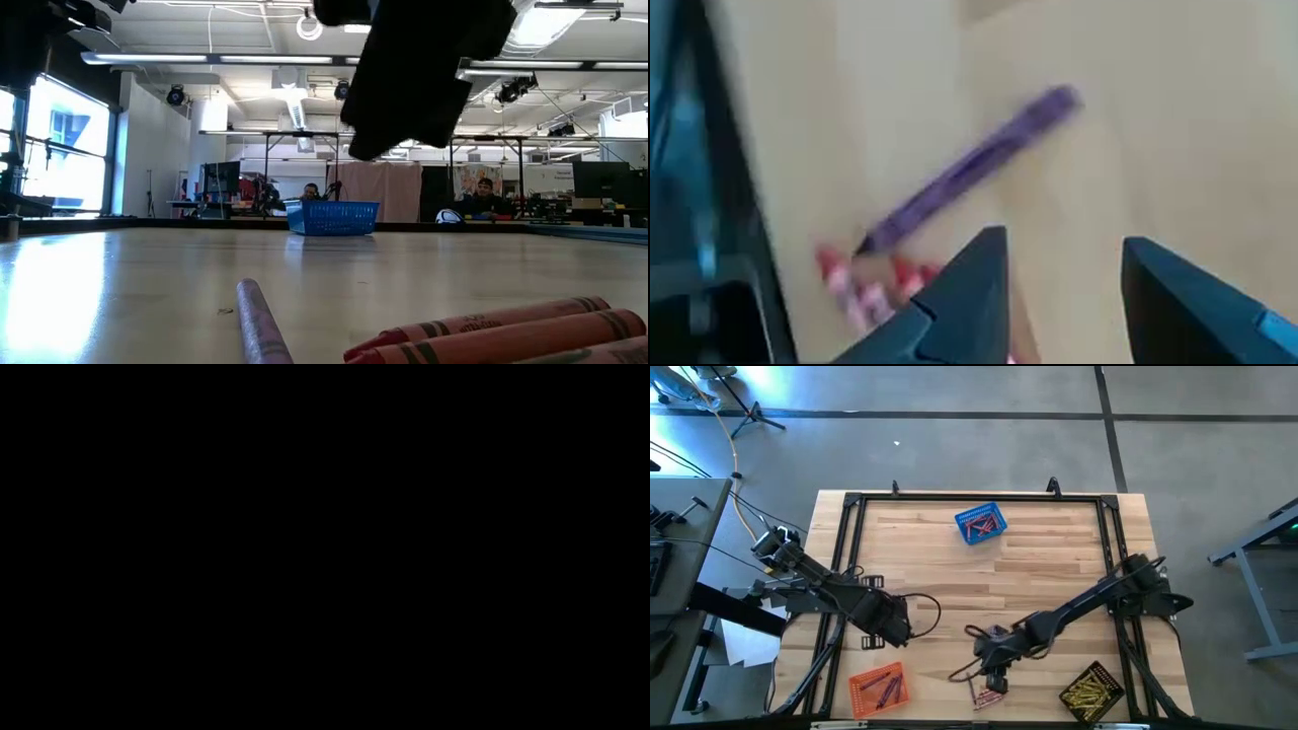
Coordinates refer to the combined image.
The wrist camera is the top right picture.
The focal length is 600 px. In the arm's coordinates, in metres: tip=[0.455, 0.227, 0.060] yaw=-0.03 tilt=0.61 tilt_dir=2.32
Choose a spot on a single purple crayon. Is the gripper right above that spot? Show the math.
Single purple crayon: at (978, 165)
Spot straight below the gripper: (1158, 235)
Error right in the picture ≈ -0.055 m
Error up in the picture ≈ 0.020 m
Picture right, in the arm's axes = (cos(yaw), sin(yaw)) = (cos(-0.03), sin(-0.03)) = (1.000, -0.030)
Picture up, in the arm's axes = (-sin(yaw), cos(yaw)) = (0.030, 1.000)
Move = error right × picture right + error up × picture up = -0.055 × (1.000, -0.030) + 0.020 × (0.030, 1.000) = (-0.054, 0.022) m
New position = tip + move = (0.455, 0.227) + (-0.054, 0.022) = (0.401, 0.249) m
Distance to move = √((-0.054)² + 0.022²) = 0.058 m
Lined up (within 0.02 m)? 0.058 ≥ 0.02, so no
